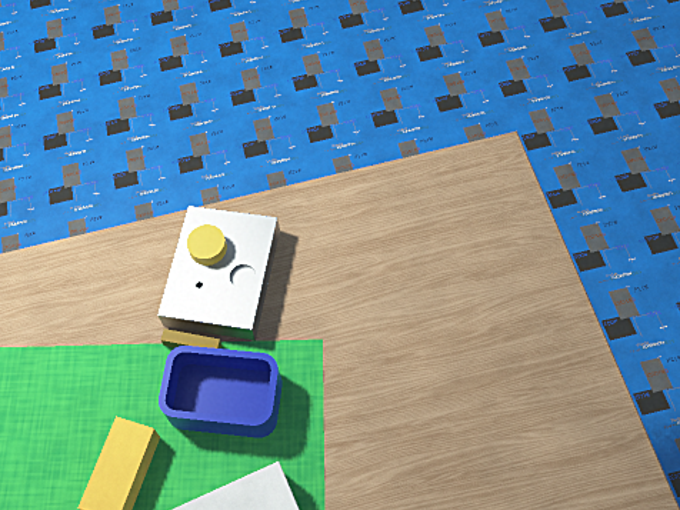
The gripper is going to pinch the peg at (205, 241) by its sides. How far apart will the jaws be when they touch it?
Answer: Approximately 46mm.
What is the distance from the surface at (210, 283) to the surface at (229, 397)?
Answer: Approximately 136mm.
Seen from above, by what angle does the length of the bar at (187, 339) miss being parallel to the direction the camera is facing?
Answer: Approximately 74 deg.
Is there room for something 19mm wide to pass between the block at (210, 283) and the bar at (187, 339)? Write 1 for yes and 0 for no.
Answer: 0
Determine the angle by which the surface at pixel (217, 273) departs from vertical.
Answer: Approximately 90 deg.
